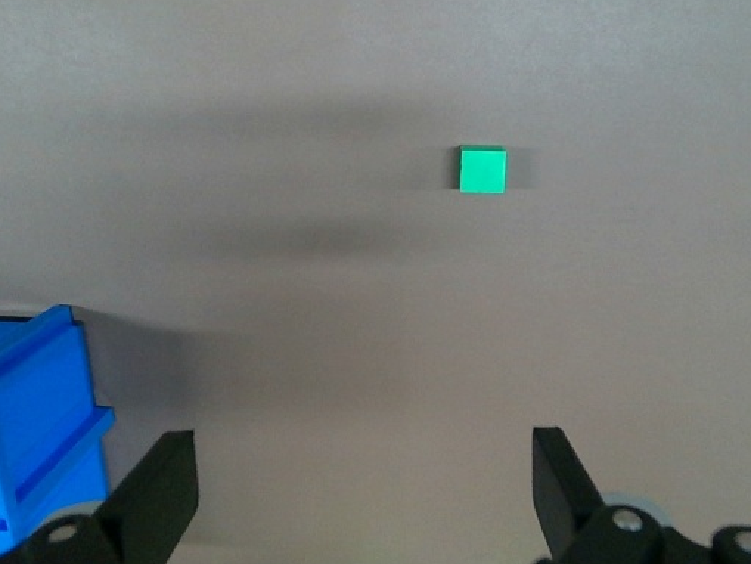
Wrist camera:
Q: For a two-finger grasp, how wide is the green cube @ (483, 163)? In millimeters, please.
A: Roughly 35 millimeters.
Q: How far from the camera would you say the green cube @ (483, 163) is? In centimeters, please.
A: Estimated at 46.0 centimeters.
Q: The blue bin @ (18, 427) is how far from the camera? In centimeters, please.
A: Somewhere near 47.6 centimeters.
